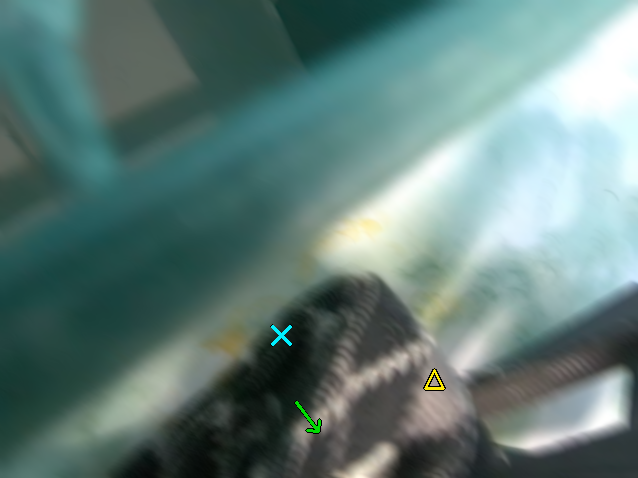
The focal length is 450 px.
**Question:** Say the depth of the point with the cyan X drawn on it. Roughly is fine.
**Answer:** 4 in

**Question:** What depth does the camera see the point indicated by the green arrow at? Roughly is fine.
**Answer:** 3 in

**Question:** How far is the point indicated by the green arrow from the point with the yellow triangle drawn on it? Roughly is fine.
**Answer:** 1 in

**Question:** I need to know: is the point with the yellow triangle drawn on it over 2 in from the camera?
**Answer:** yes

